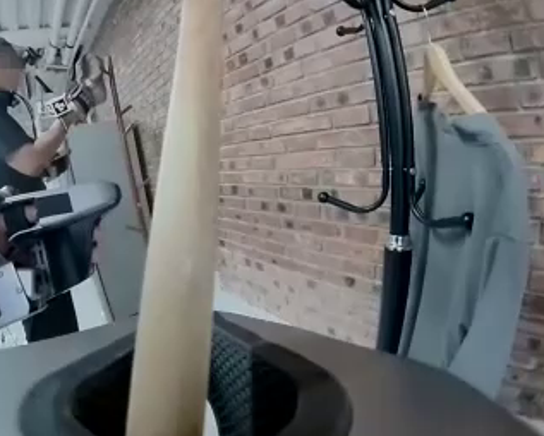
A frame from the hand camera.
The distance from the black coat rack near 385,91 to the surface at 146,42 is 154cm.
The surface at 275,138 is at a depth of 93cm.
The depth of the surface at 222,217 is 130cm.
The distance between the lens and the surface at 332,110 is 76cm.
